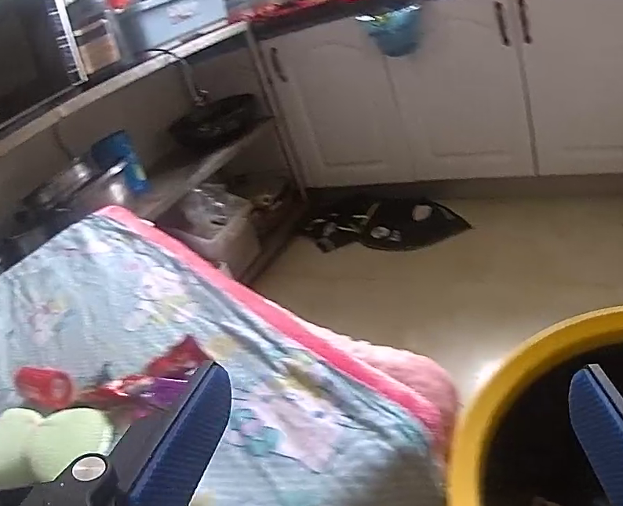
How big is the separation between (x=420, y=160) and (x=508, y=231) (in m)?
0.380

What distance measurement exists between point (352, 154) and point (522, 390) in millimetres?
1393

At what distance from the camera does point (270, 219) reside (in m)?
1.608

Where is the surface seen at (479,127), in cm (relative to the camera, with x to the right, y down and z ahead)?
(49.9, -38.3, 136.1)

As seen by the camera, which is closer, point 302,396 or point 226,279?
point 302,396

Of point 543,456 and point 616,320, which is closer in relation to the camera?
point 616,320

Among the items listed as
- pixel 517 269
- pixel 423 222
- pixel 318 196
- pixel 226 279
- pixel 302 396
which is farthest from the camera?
pixel 318 196

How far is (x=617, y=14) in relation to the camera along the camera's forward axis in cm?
95.5

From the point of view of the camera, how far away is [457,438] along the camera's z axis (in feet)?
0.968

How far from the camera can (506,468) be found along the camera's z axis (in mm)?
324

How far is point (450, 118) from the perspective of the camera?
138.9 cm

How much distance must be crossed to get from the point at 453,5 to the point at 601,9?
0.412m

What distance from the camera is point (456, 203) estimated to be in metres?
1.562

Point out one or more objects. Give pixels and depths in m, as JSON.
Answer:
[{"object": "dark mat", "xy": [389, 223], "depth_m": 1.575}, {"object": "wrappers", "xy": [146, 384], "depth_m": 0.361}, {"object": "yellow-rimmed trash bin", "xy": [535, 460], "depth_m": 0.361}]

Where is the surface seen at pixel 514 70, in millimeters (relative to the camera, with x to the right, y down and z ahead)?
(555, -520, 1199)

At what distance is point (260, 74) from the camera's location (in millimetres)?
1576

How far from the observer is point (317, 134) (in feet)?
5.452

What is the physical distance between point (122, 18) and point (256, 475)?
1282 mm
